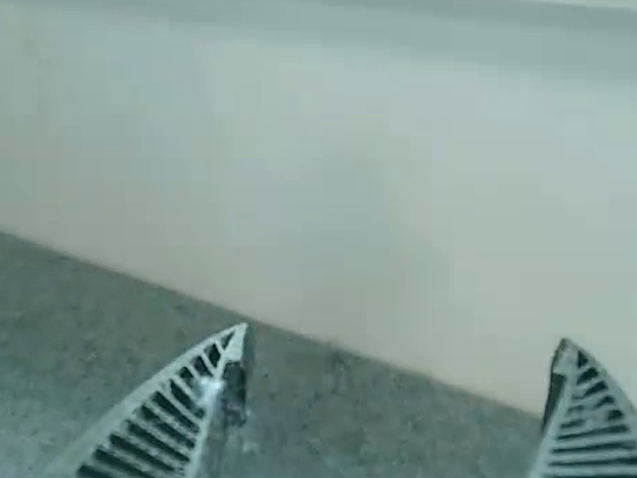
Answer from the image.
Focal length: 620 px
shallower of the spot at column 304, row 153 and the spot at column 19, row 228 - The spot at column 304, row 153
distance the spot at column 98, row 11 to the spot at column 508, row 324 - 11.5 inches
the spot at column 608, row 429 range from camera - 3.6 inches
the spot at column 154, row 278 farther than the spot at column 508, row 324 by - 4.8 inches
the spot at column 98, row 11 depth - 14.0 inches
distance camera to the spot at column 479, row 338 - 14.1 inches
